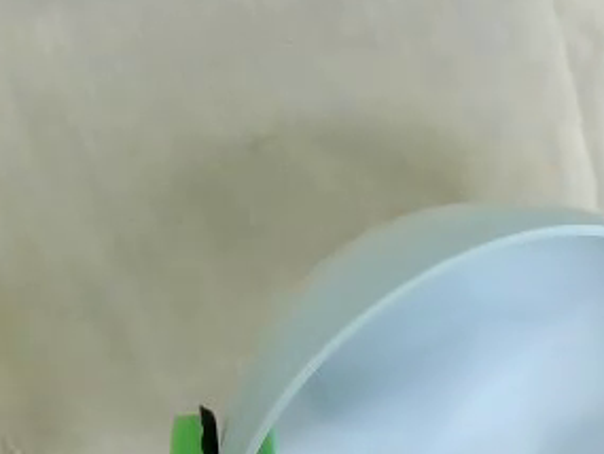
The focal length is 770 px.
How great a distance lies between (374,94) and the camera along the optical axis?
20.7cm

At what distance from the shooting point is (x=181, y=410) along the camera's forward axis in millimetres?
220

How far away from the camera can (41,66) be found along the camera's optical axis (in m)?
0.182

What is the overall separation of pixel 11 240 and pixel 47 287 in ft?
0.053

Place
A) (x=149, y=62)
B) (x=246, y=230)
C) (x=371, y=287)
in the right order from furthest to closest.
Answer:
1. (x=246, y=230)
2. (x=149, y=62)
3. (x=371, y=287)

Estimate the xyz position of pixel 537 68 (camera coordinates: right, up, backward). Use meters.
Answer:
(0.069, 0.046, -0.216)

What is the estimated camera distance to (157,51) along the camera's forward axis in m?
0.188

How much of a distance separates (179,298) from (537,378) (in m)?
0.098

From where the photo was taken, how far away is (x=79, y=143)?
0.623 feet

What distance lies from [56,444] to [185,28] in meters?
0.124

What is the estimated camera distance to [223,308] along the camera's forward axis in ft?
0.700

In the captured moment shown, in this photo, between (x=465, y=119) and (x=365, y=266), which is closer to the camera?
(x=365, y=266)

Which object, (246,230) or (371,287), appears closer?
(371,287)

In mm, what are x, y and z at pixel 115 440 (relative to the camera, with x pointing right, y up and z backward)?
(-55, -63, -218)

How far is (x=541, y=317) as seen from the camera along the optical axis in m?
0.159

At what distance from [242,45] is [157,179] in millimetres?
41

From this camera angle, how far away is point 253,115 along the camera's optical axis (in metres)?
0.200

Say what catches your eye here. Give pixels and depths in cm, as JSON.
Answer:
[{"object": "beige mat", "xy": [181, 1], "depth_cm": 18.6}, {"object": "white bowl", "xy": [496, 406], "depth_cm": 16.7}]
